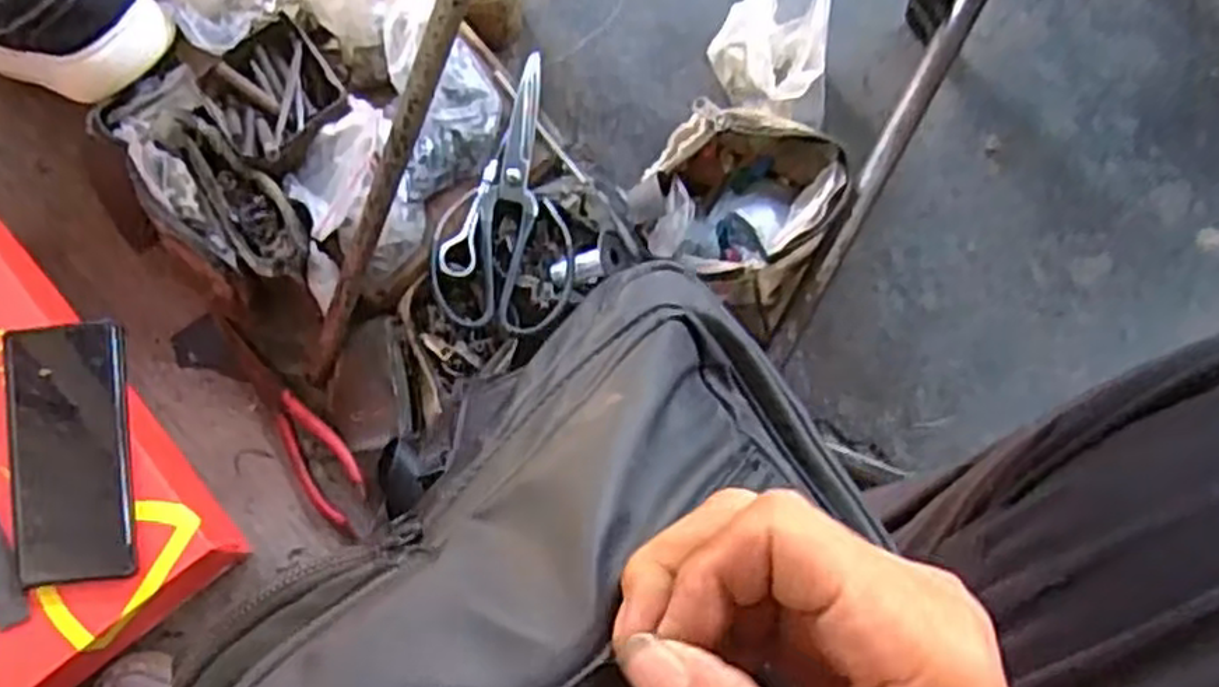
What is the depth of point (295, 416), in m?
0.656
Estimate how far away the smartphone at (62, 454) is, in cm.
58.9
